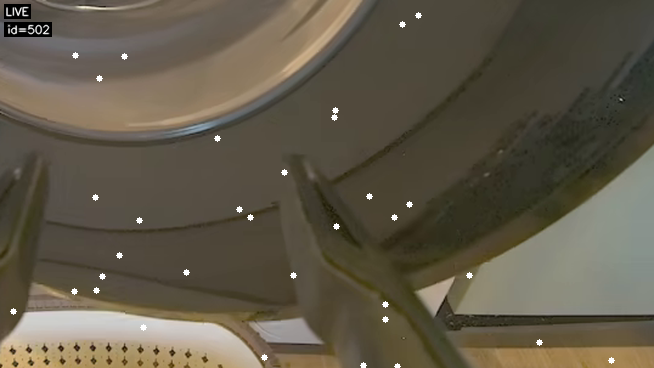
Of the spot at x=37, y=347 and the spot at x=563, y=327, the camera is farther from the spot at x=563, y=327.
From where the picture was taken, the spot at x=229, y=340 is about 450 mm away.
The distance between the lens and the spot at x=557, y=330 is 702 mm.
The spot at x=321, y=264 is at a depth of 87 mm.
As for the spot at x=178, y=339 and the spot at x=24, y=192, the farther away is the spot at x=178, y=339.
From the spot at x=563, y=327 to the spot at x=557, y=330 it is 8 mm.
